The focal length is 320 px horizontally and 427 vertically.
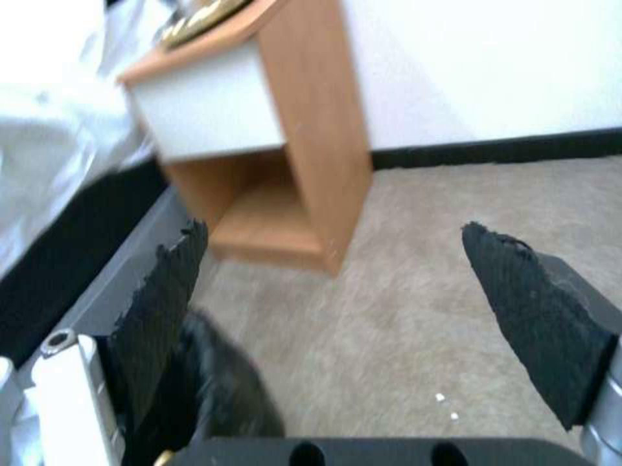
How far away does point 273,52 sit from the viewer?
0.507m

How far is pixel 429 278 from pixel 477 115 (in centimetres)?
32.3

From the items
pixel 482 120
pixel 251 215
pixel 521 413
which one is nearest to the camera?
pixel 521 413

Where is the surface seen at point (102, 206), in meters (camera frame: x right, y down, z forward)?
(-0.489, -0.050, 0.725)

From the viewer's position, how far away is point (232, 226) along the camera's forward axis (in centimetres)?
87.5

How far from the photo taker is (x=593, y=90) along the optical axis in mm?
616

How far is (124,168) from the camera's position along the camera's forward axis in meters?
0.746

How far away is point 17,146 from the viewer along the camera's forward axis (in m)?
0.489

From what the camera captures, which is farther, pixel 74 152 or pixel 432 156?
pixel 432 156

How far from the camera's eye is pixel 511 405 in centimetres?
46.2

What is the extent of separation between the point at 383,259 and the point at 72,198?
0.687 m

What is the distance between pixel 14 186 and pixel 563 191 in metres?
1.022

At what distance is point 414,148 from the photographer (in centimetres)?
84.3

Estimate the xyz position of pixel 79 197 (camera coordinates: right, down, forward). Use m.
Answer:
(-0.510, -0.061, 0.681)

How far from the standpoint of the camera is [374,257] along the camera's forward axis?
2.384 feet

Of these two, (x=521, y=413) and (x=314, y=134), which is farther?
(x=314, y=134)

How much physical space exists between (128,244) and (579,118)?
1032mm

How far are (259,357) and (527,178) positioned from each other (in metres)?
0.668

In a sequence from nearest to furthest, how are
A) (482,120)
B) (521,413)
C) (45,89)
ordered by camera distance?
(521,413)
(45,89)
(482,120)

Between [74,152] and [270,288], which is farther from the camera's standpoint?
[270,288]

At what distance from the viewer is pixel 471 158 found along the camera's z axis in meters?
0.792

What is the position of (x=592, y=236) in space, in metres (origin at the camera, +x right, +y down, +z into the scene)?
(0.515, 0.002, 0.577)

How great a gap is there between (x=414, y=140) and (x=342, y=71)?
0.829 feet
